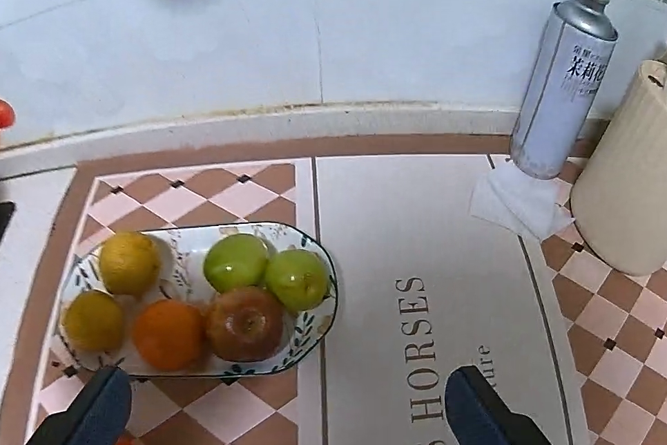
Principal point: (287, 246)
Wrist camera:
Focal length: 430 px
(1) Estimate the offset from the camera to the yellow lemon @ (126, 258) in inches, expressed along x right, y down, z forward.
Solution: (-5.7, 0.2, 14.4)
(2) Determine the vector, in inches, from the camera's origin to the green apple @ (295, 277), with components along x right, y down, z forward.
Solution: (0.2, 0.8, 13.5)
